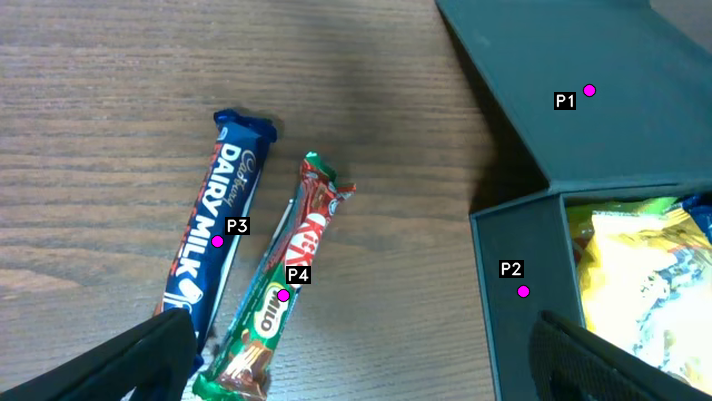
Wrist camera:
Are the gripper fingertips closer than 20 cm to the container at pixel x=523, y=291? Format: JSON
{"answer": true}
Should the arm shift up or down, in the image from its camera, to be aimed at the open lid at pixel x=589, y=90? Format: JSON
{"answer": "up"}
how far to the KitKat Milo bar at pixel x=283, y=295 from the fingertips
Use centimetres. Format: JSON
{"answer_cm": 10.1}
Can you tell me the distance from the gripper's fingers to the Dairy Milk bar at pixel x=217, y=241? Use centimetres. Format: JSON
{"answer_cm": 12.1}
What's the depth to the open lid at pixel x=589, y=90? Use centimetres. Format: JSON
{"answer_cm": 22.0}
